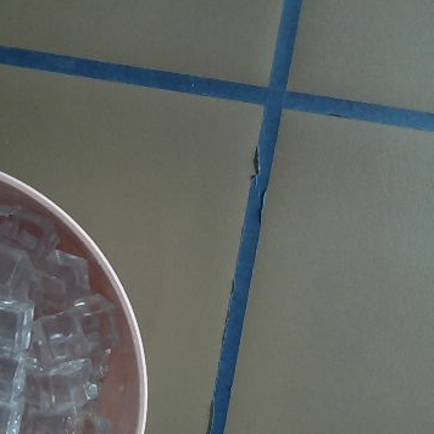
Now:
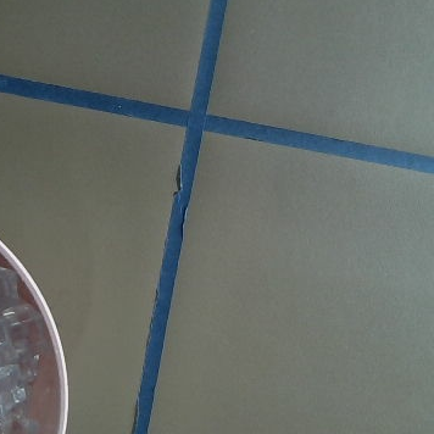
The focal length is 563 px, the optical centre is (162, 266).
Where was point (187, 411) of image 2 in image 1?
[266, 413]
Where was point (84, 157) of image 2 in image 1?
[155, 141]
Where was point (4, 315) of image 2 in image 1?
[75, 305]
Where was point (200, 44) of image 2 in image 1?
[279, 15]
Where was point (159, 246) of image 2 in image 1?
[235, 234]
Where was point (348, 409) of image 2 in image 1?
out of view
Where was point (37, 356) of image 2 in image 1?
[108, 350]
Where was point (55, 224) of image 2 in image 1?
[125, 212]
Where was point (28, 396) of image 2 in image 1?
[99, 393]
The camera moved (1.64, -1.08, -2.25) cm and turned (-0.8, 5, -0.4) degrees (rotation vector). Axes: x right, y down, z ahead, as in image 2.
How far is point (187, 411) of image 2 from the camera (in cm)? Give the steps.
In image 1: (266, 413)
Lens distortion: small
With the camera's turn undone = (266, 413) rotated by (0.8, -5, 0.4) degrees = (215, 403)
Disparity in x = 215 - 187 = 28 px
Pixels from centre = 215 - 162 = 53 px
Depth = (focal length × move right - pixels from centre × move ahead) / disparity = (563 × 1.64 - 53 × (-2.25)) / 28 = (923.32 - (-119.25)) / 28 = 1042.57 / 28 = 37.2 cm
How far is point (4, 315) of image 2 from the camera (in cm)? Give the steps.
In image 1: (75, 305)
Lens distortion: small
With the camera's turn undone = (75, 305) rotated by (0.8, -5, 0.4) degrees = (24, 297)
Disparity in x = 24 - 4 = 20 px
Pixels from centre = 24 - 162 = -138 px
Depth = (focal length × move right - pixels from centre × move ahead) / disparity = (563 × 1.64 - (-138) × (-2.25)) / 20 = (923.32 - 310.5) / 20 = 612.82 / 20 = 30.6 cm
